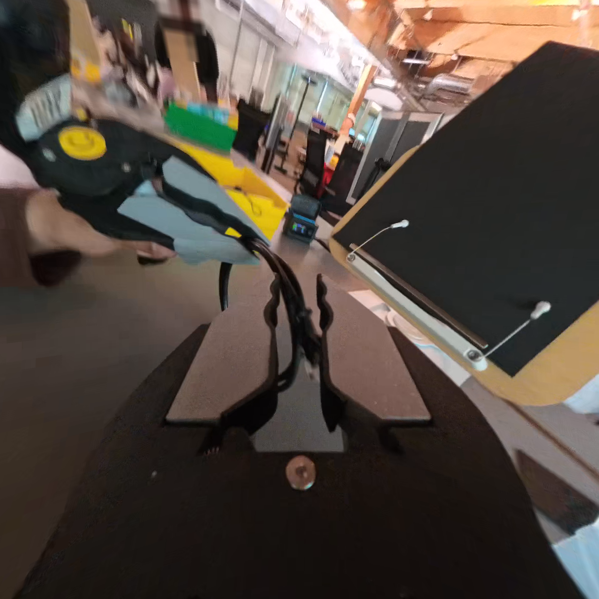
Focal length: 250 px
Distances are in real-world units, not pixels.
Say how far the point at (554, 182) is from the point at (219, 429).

roughly 442 mm

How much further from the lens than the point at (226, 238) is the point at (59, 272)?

roughly 76 mm

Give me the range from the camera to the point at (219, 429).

roughly 62 mm

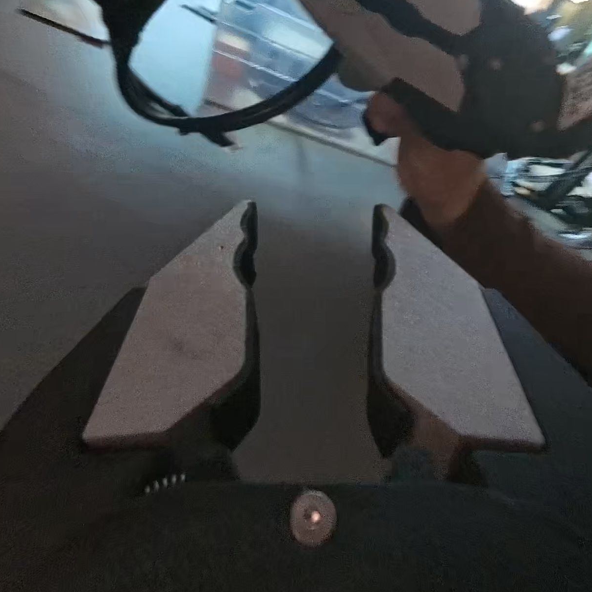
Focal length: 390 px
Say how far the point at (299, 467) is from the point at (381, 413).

roughly 131 mm

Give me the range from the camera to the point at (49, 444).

roughly 68 mm

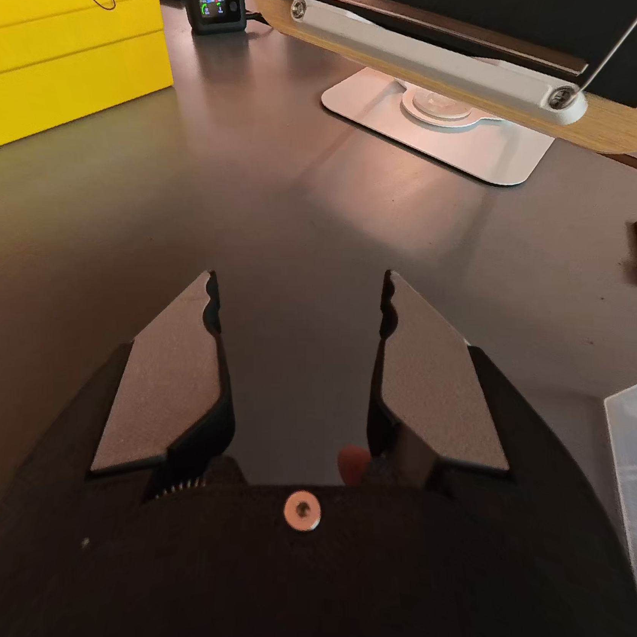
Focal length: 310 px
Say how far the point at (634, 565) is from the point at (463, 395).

roughly 155 mm

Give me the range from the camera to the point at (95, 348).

roughly 175 mm

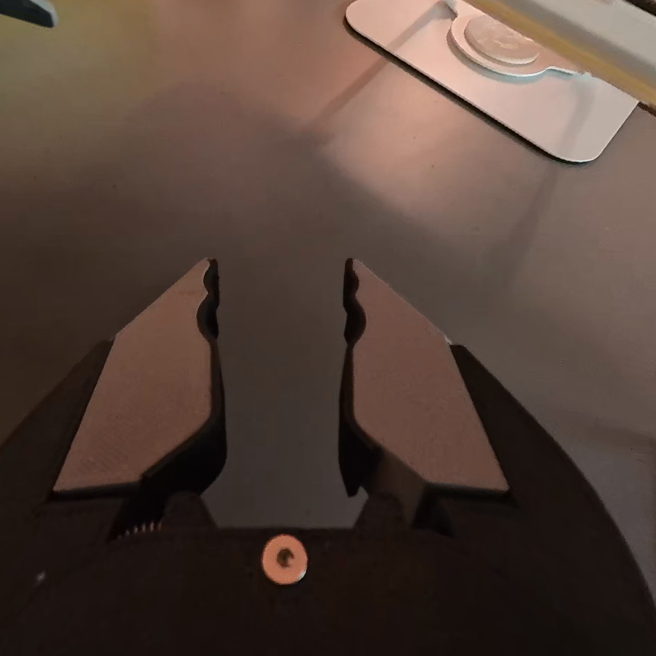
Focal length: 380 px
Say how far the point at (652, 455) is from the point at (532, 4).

roughly 222 mm

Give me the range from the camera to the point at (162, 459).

roughly 65 mm

